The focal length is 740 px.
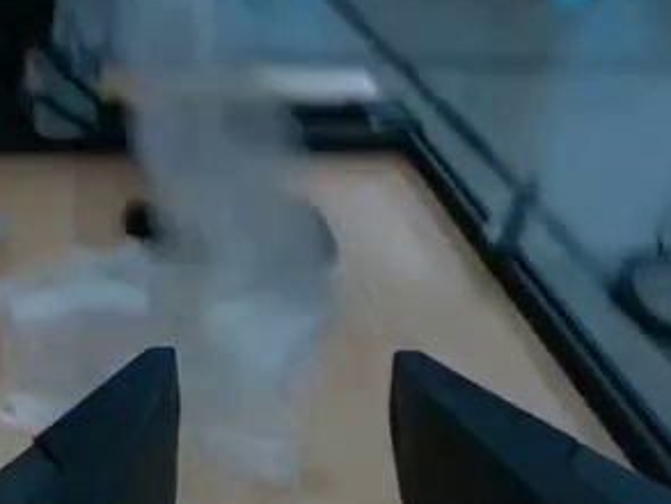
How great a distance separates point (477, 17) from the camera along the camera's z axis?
3510 millimetres

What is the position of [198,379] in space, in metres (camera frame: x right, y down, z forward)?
(-0.080, 0.074, 0.426)

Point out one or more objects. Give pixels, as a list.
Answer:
- hanging bag (200, 184)

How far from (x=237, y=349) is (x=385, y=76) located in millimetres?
2443

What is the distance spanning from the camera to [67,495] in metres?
0.061

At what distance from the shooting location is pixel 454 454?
84 millimetres

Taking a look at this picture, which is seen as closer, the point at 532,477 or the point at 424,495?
the point at 532,477

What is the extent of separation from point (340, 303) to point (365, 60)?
2495 mm

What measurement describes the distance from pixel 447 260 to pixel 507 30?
3035mm

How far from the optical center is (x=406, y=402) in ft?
0.320

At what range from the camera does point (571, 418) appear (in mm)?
465

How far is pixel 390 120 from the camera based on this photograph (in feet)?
2.318

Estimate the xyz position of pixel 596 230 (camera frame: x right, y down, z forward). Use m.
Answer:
(0.679, -0.058, 2.129)

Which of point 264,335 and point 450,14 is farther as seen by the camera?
point 450,14

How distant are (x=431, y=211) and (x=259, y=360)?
9.29 inches

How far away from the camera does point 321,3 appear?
10.999ft

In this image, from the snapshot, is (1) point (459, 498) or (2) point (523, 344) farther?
(2) point (523, 344)

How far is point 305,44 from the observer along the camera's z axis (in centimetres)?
293.9
